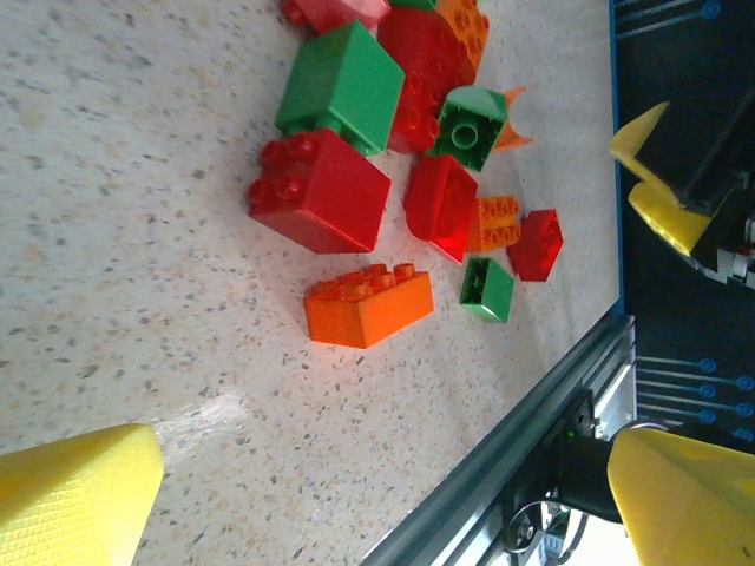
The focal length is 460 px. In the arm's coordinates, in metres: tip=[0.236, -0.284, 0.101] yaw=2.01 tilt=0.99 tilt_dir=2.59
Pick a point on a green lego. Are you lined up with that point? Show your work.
Green lego: pixel (342, 89)
Where the gripper would land if lowered vertically: (171, 387)
Gap right in the picture ≈ 0.044 m
Gap up in the picture ≈ 0.103 m
Picture right, in the arm's axes = (cos(yaw), sin(yaw)) = (cos(2.01), sin(2.01)) = (-0.425, 0.905)
Picture up, in the arm's axes = (-sin(yaw), cos(yaw)) = (-0.905, -0.425)
Move = gap right * picture right + gap up * picture up = 0.044 * (-0.425, 0.905) + 0.103 * (-0.905, -0.425) = (-0.112, -0.004) m
Goal = tip + move = (0.236, -0.284) + (-0.112, -0.004) = (0.124, -0.288) m
Distance to move = sqrt((-0.112)^2 + (-0.004)^2) = 0.112 m
Lined up (within 0.02 m)? 0.112 >= 0.02, so no
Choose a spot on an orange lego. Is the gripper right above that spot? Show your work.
Orange lego: pixel (368, 304)
Where the gripper would land if lowered vertically: (171, 387)
Gap right in the picture ≈ 0.061 m
Gap up in the picture ≈ 0.026 m
Picture right, in the arm's axes = (cos(yaw), sin(yaw)) = (cos(2.01), sin(2.01)) = (-0.425, 0.905)
Picture up, in the arm's axes = (-sin(yaw), cos(yaw)) = (-0.905, -0.425)
Move = gap right * picture right + gap up * picture up = 0.061 * (-0.425, 0.905) + 0.026 * (-0.905, -0.425) = (-0.049, 0.044) m
Goal = tip + move = (0.236, -0.284) + (-0.049, 0.044) = (0.187, -0.240) m
Distance to move = sqrt((-0.049)^2 + 0.044^2) = 0.066 m
Lined up (within 0.02 m)? 0.066 >= 0.02, so no
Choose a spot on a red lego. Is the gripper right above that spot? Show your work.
Red lego: pixel (319, 191)
Where the gripper would land if lowered vertically: (171, 387)
Gap right in the picture ≈ 0.034 m
Gap up in the picture ≈ 0.066 m
Picture right, in the arm's axes = (cos(yaw), sin(yaw)) = (cos(2.01), sin(2.01)) = (-0.425, 0.905)
Picture up, in the arm's axes = (-sin(yaw), cos(yaw)) = (-0.905, -0.425)
Move = gap right * picture right + gap up * picture up = 0.034 * (-0.425, 0.905) + 0.066 * (-0.905, -0.425) = (-0.074, 0.003) m
Goal = tip + move = (0.236, -0.284) + (-0.074, 0.003) = (0.162, -0.281) m
Distance to move = sqrt((-0.074)^2 + 0.003^2) = 0.074 m
Lined up (within 0.02 m)? 0.074 >= 0.02, so no
